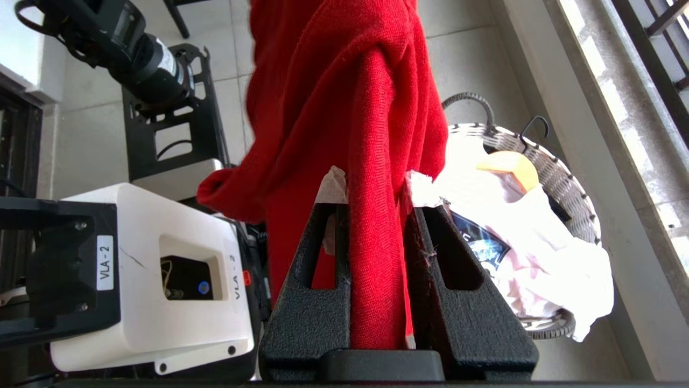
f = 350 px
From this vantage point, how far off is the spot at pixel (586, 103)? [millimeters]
762 mm

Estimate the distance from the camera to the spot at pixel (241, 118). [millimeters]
1089 mm

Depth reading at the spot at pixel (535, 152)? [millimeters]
647 mm

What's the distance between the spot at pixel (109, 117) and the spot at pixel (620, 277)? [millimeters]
1500 mm

